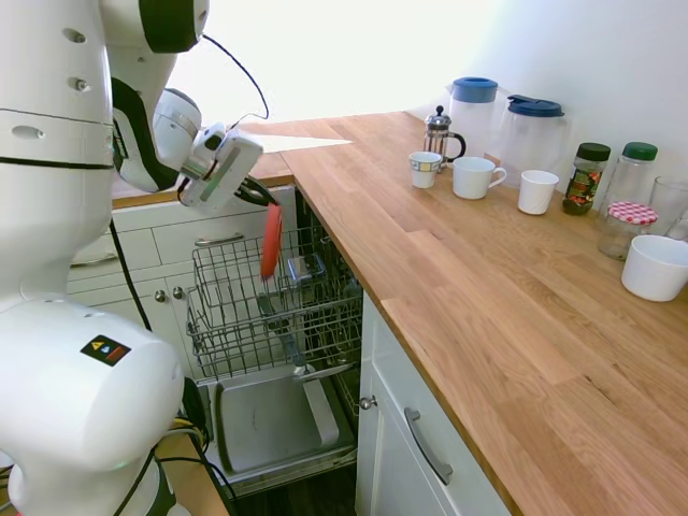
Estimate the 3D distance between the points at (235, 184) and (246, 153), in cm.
7.4
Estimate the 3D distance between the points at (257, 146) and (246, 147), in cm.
2.1
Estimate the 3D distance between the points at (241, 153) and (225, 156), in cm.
3.3
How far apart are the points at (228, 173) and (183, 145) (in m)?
0.16
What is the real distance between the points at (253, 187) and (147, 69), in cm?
39.9
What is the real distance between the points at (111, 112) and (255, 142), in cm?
32.9
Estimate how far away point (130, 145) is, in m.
0.60
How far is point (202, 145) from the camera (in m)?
0.80
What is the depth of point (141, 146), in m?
0.60
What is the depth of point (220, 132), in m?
0.79
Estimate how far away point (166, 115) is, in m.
0.68
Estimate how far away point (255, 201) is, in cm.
91.9
